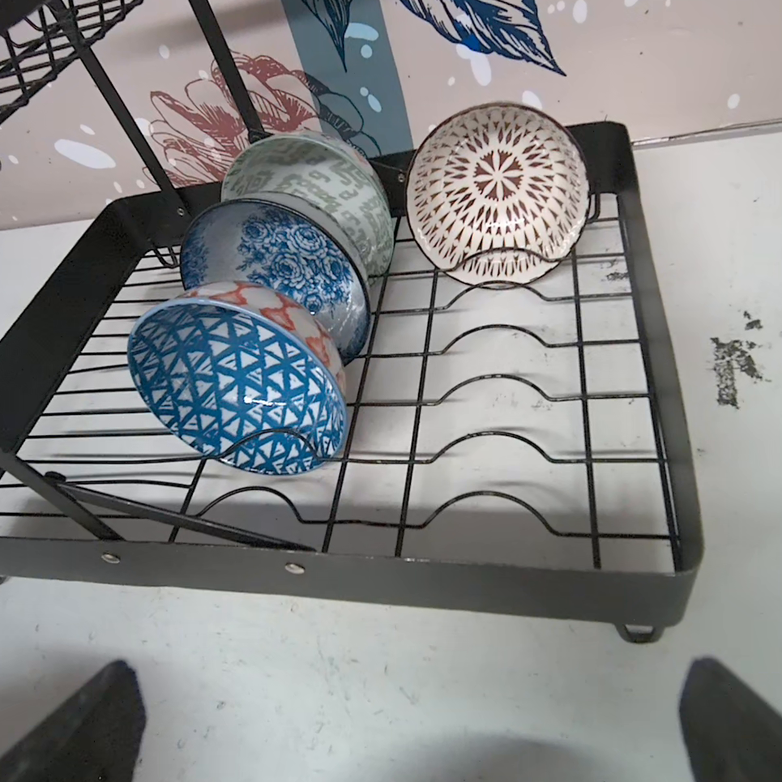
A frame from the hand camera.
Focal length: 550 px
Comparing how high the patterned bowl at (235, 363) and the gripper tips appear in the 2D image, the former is higher.
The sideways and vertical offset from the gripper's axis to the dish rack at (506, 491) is 2.0 inches to the right and 3.5 inches down.
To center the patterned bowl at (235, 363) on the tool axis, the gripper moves 3.9 inches to the left and 1.9 inches down.
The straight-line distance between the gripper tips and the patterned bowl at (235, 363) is 9.7 inches.
